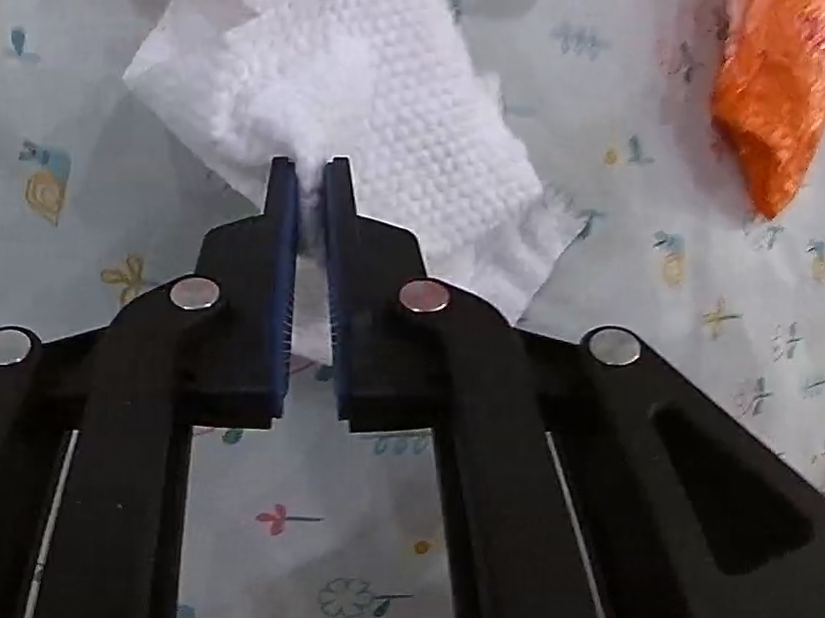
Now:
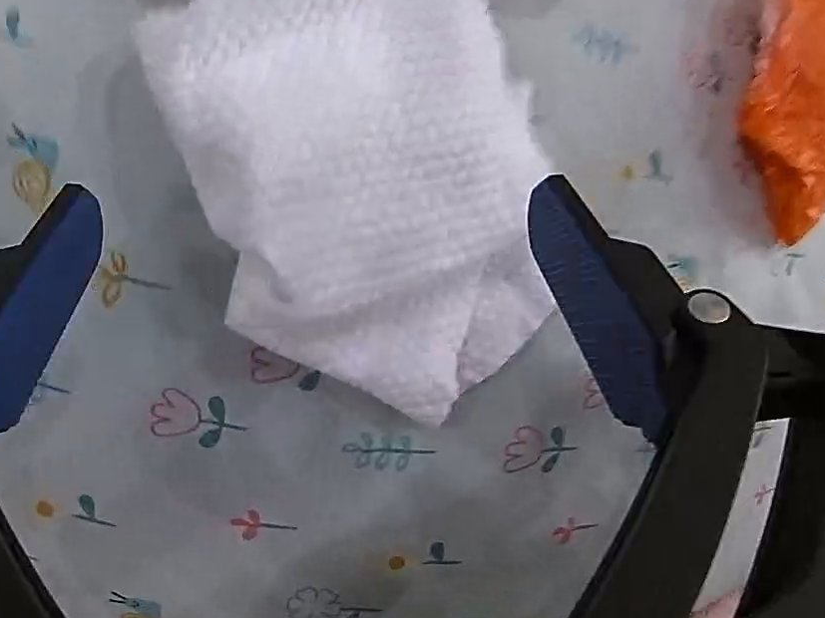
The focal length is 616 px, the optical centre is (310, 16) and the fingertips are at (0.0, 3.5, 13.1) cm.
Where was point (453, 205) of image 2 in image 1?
[443, 191]
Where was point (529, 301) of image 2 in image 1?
[516, 282]
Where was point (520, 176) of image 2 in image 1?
[499, 160]
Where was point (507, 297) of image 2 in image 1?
[496, 279]
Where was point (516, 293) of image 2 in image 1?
[503, 275]
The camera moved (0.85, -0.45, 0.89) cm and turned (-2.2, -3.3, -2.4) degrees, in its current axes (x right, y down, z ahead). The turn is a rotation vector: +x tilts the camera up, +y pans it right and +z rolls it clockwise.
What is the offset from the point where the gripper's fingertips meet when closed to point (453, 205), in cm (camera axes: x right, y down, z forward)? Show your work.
Match in image 1: (443, 191)
Lens distortion: small
Without the rotation = (443, 191) rotated by (2.2, 3.3, 2.4) degrees = (472, 174)
Shift in y = 174 − 205 = -31 px
Pixels from centre = 174 − 16 = 158 px
Depth = (focal length × move down − pixels from centre × move ahead) / shift = (616 × (-0.45) − 158 × 0.89) / (-31) = (-277.2 − 140.62) / (-31) = -417.82 / (-31) = 13.5 cm
Right of the camera ≈ 3.3 cm
Down from the camera ≈ 4.4 cm
Offset = (right, down, depth) − fingertips = (3.3, 4.4, 13.5) − (0.0, 3.5, 13.1) = (3.3, 0.9, 0.4) cm
Between the fingers? maybe
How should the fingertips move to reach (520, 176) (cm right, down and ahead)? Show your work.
Match in image 1: (499, 160)
Lens distortion: noticeable, but triangulation still works here
Without the rotation = (499, 160) rotated by (2.2, 3.3, 2.4) degrees = (531, 146)
Shift in y = 146 − 176 = -30 px
Pixels from centre = 146 − 16 = 130 px
Depth = (focal length × move down − pixels from centre × move ahead) / shift = (616 × (-0.45) − 130 × 0.89) / (-30) = (-277.2 − 115.7) / (-30) = -392.9 / (-30) = 13.1 cm
Right of the camera ≈ 4.8 cm
Down from the camera ≈ 3.7 cm
Offset = (right, down, depth) − fingertips = (4.8, 3.7, 13.1) − (0.0, 3.5, 13.1) = (4.8, 0.2, 0.0) cm
Between the fingers? maybe
